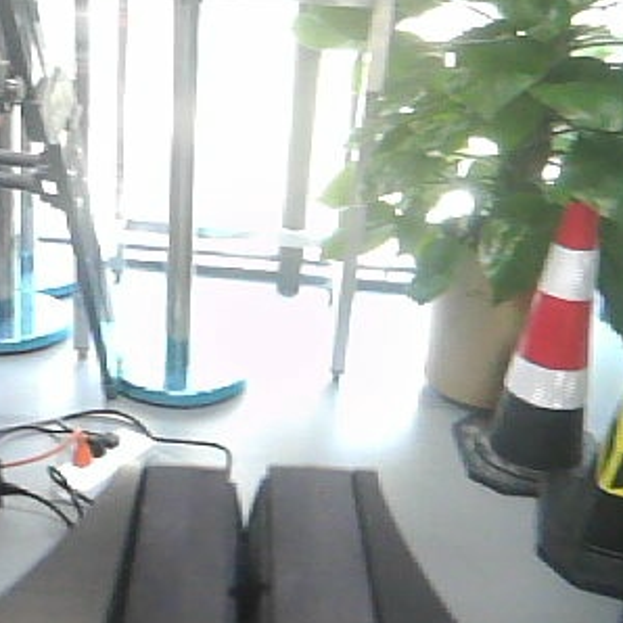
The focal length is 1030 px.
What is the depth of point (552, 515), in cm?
165.5
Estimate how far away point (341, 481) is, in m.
0.111
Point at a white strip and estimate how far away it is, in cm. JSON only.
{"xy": [544, 387], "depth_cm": 177.6}
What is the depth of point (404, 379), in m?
2.179
